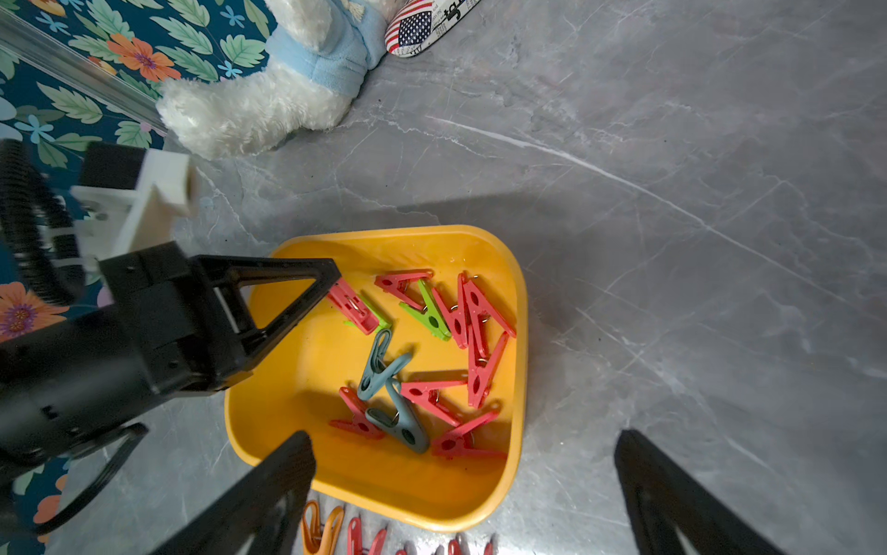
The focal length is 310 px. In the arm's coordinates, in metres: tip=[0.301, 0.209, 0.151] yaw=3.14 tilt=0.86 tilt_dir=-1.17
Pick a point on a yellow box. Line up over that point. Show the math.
Yellow box: pixel (439, 494)
Spot straight below the gripper: (519, 419)
Error right in the image ≈ -0.057 m
Error up in the image ≈ -0.044 m
Image right, in the arm's axes = (cos(yaw), sin(yaw)) = (cos(3.14), sin(3.14)) = (-1.000, 0.002)
Image up, in the arm's axes = (-sin(yaw), cos(yaw)) = (-0.002, -1.000)
Move = error right × image right + error up × image up = -0.057 × (-1.000, 0.002) + (-0.044) × (-0.002, -1.000) = (0.057, 0.044) m
New position = tip + move = (0.301, 0.209) + (0.057, 0.044) = (0.358, 0.253) m
Distance to move = √(0.057² + 0.044²) = 0.072 m
Lined up already (within 0.02 m)? 0.072 ≥ 0.02, so no
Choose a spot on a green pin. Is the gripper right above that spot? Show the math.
Green pin: pixel (429, 318)
Spot straight below the gripper: (519, 419)
Error right in the image ≈ -0.084 m
Error up in the image ≈ 0.063 m
Image right, in the arm's axes = (cos(yaw), sin(yaw)) = (cos(3.14), sin(3.14)) = (-1.000, 0.002)
Image up, in the arm's axes = (-sin(yaw), cos(yaw)) = (-0.002, -1.000)
Move = error right × image right + error up × image up = -0.084 × (-1.000, 0.002) + 0.063 × (-0.002, -1.000) = (0.084, -0.063) m
New position = tip + move = (0.301, 0.209) + (0.084, -0.063) = (0.385, 0.146) m
Distance to move = √(0.084² + (-0.063)²) = 0.105 m
Lined up (within 0.02 m)? 0.105 ≥ 0.02, so no
